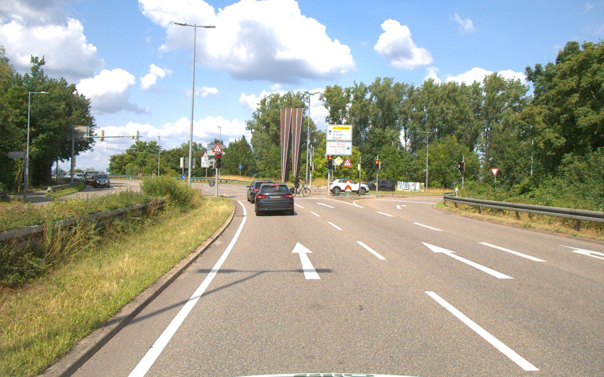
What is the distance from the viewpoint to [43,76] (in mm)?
49733

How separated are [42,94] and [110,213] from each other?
1688 inches

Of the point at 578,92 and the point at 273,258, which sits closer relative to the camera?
the point at 273,258

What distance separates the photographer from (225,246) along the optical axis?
11.9 m

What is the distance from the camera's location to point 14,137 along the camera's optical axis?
4022 cm

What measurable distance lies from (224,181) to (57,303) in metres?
70.6

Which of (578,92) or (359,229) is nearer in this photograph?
(359,229)

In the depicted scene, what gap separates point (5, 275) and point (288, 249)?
6.20 m

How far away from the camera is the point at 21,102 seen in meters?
46.3

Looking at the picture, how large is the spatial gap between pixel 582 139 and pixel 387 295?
2926cm

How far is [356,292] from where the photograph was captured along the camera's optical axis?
7091 mm

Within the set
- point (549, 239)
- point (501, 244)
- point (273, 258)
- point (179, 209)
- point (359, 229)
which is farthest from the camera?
point (179, 209)

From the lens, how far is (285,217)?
21.1 meters

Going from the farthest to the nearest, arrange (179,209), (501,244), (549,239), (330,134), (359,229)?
(330,134)
(179,209)
(359,229)
(549,239)
(501,244)

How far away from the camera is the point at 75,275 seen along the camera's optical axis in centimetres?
694

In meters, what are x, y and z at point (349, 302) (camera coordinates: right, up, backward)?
(0.54, -1.42, -6.46)

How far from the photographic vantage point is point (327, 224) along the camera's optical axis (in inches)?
697

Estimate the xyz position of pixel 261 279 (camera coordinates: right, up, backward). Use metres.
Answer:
(-0.71, -1.41, -7.97)

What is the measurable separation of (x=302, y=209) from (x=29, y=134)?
31.5 meters

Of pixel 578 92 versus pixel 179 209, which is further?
pixel 578 92

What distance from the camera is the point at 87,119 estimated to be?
62.2 meters

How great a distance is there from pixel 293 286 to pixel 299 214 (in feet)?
50.8

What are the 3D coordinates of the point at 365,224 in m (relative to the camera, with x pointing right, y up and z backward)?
(2.05, -1.31, -17.78)
